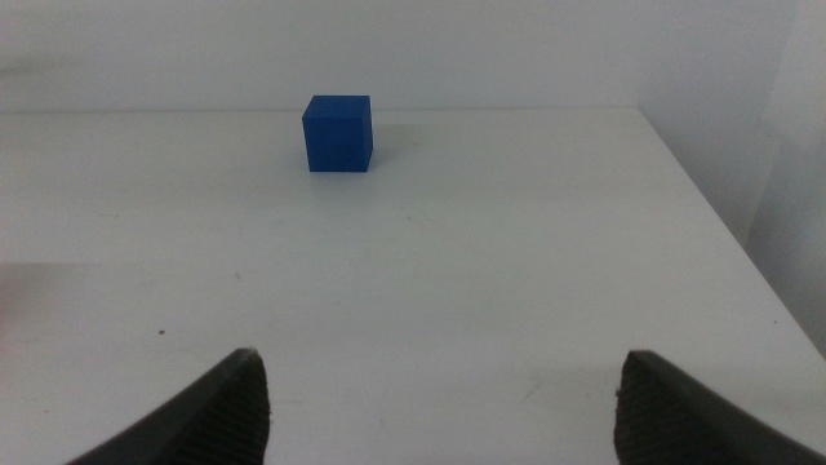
Q: Does the blue cube appear on the left or right relative to the tool tip?
A: Left.
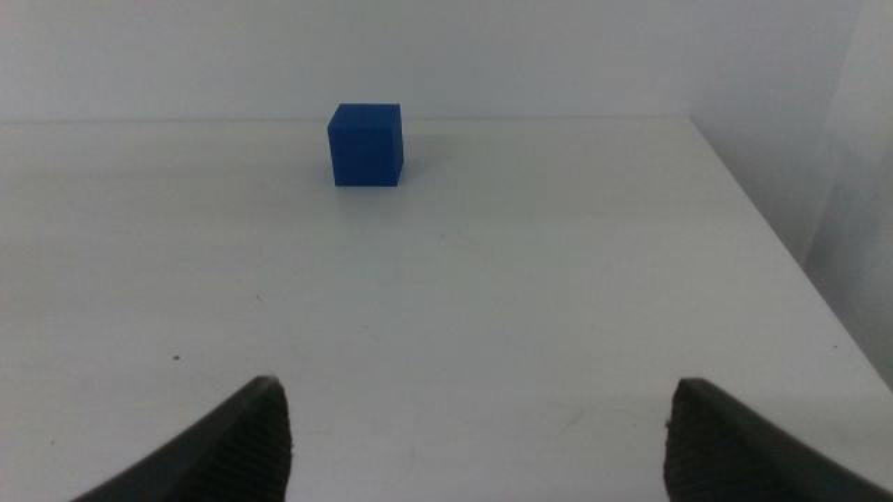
Q: Does the blue cube appear on the left or right relative to the tool tip?
A: Left.
